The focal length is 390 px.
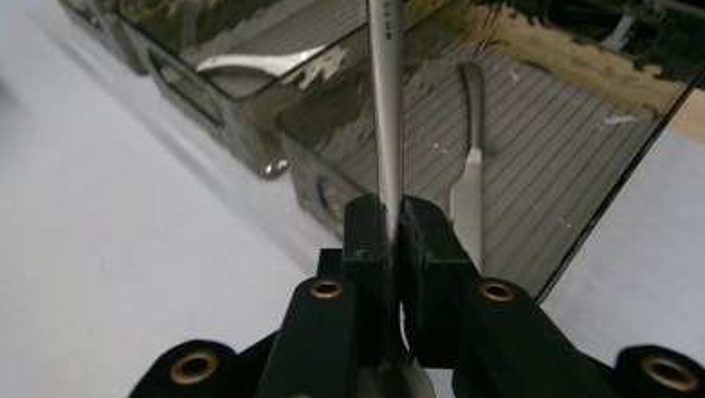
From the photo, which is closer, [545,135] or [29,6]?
[545,135]

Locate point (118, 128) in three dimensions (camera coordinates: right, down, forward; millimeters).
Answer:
(-190, -57, 314)

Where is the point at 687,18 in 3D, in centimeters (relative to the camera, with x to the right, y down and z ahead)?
(22.1, -11.9, 25.8)

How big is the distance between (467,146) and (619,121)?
12.3 centimetres

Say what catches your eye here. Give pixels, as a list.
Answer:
- slim steel utensil [384,90]

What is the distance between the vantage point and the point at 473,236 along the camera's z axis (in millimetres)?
246

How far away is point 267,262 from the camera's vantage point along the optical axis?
243mm

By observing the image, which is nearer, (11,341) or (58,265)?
(11,341)

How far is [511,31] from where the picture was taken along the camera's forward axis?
34.2 centimetres

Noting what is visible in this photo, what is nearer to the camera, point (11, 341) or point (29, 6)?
point (11, 341)

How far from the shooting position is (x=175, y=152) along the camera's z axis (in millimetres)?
298

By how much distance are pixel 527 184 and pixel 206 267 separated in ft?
0.717

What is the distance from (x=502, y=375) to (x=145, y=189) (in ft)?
0.926

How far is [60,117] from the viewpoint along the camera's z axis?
1.068 ft

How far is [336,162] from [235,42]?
0.591 ft

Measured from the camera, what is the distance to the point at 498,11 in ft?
1.099

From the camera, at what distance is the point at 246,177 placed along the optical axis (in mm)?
281

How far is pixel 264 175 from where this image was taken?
0.899ft
